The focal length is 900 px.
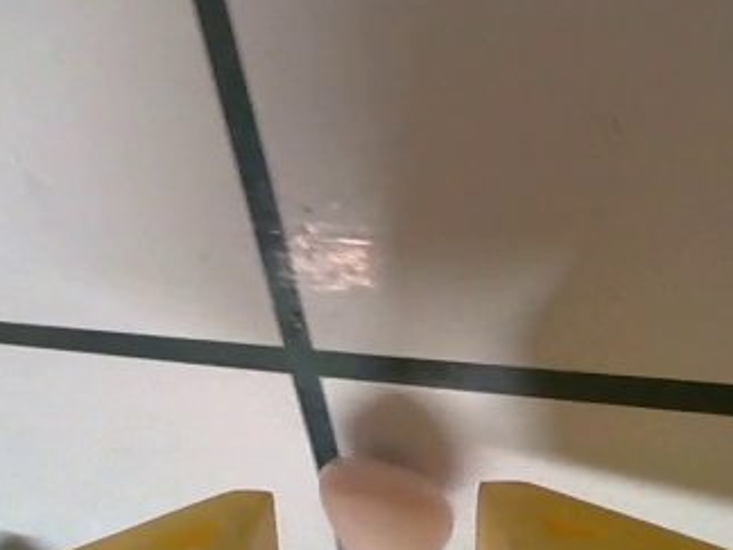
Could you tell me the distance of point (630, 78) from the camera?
7.5 cm

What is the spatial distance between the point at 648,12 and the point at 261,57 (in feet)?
0.121

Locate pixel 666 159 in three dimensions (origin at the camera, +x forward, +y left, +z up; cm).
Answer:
(7.8, -2.6, 1.0)

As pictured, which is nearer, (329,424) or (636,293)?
(636,293)

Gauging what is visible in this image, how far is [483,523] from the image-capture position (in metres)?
0.089

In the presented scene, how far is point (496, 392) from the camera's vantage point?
0.099 meters

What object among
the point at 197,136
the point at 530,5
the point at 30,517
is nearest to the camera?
the point at 530,5

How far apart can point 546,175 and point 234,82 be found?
0.033m

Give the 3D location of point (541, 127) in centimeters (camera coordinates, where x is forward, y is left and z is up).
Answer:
(8.1, -1.6, 1.3)

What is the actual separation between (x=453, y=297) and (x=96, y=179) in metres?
0.044

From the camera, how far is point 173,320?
112 millimetres

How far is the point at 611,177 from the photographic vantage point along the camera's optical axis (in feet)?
0.265

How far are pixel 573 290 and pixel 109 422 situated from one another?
7.2 cm

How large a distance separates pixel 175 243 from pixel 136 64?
0.073 feet

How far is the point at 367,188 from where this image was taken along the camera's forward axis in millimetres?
91

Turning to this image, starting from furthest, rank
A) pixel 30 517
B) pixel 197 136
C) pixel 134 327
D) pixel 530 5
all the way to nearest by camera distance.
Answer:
1. pixel 30 517
2. pixel 134 327
3. pixel 197 136
4. pixel 530 5

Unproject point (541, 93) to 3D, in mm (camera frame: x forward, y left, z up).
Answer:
(79, -16, 16)

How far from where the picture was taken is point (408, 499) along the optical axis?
0.337 feet

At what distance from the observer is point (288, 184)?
0.309ft

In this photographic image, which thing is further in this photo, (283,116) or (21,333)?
(21,333)

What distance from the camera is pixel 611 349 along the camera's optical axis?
3.57 inches

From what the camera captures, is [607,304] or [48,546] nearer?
[607,304]

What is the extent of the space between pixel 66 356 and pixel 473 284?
0.203 feet
